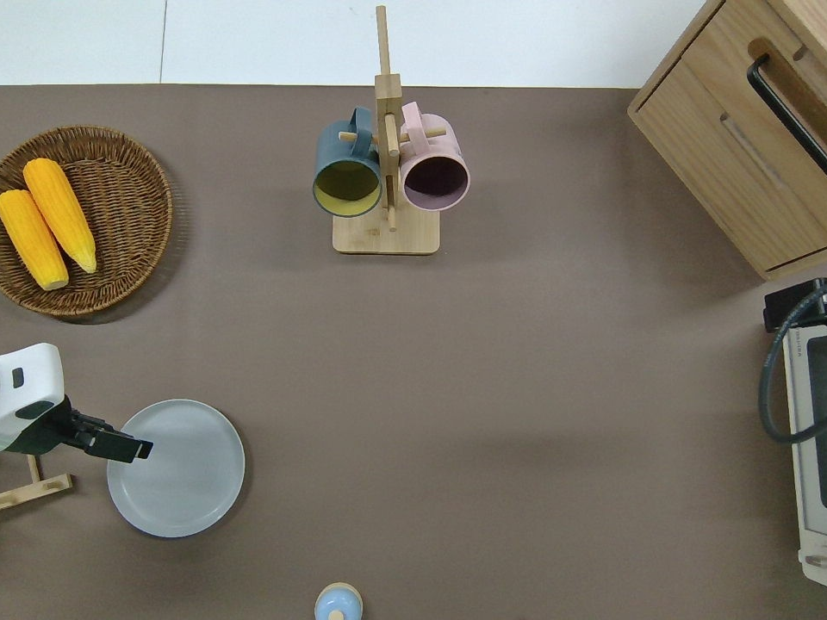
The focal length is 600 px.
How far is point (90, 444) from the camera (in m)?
0.643
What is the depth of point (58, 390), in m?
0.578
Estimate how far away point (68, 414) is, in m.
0.645
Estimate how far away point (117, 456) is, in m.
0.668
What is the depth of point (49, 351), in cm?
59.4
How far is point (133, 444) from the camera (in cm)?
68.5
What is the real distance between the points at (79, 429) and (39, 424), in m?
0.049
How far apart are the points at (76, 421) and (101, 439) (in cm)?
4.1
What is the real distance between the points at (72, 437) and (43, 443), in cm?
3.0
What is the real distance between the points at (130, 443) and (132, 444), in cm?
0.7
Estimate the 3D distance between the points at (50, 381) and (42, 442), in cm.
9.3
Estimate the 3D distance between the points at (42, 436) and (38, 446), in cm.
1.4
